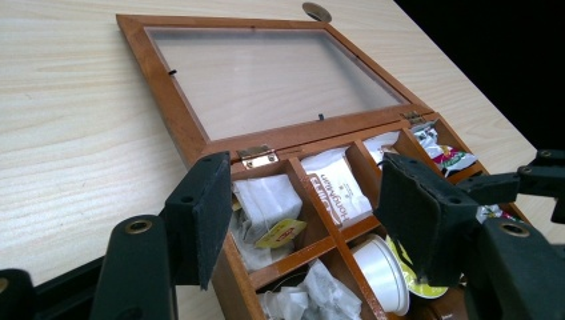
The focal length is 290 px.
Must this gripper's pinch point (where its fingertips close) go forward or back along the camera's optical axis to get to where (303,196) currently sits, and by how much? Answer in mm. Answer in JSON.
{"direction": "forward", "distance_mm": 72}

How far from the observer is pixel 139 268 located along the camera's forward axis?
0.06 meters

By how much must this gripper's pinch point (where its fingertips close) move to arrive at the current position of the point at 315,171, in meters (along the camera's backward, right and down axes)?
(-0.102, 0.015, 0.001)

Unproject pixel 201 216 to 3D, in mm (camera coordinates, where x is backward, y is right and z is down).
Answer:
(-72, -20, 14)

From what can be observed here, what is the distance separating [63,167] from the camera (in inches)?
7.33

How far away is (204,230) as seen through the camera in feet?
0.24

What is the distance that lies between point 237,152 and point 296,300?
0.302 feet

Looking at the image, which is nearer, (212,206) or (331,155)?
(212,206)

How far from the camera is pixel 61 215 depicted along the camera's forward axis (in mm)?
172

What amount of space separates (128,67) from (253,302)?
22.1 cm

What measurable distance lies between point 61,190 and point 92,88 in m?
0.09

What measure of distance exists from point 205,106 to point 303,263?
0.17 meters

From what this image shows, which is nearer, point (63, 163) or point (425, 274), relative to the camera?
point (425, 274)

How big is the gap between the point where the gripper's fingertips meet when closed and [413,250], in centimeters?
4.6

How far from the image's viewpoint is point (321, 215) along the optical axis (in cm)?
17.8

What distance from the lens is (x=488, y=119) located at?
17.84 inches

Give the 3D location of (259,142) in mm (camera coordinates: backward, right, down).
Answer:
(-195, -16, -12)

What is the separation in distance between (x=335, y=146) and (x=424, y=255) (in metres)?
0.14

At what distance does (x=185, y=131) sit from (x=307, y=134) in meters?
0.09

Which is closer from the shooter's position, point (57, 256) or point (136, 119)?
point (57, 256)

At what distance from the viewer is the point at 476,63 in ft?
2.09

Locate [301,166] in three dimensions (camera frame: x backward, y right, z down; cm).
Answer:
(-19.4, 1.3, 0.4)

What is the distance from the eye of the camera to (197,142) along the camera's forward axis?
0.18 meters

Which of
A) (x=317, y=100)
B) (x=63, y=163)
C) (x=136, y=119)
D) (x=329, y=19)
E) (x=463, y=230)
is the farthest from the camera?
(x=329, y=19)

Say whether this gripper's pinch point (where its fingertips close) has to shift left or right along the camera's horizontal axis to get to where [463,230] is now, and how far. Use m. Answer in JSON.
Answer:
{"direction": "right", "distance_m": 0.035}

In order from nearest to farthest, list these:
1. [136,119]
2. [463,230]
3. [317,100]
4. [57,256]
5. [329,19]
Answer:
[463,230] < [57,256] < [136,119] < [317,100] < [329,19]

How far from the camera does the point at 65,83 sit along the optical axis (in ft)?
0.72
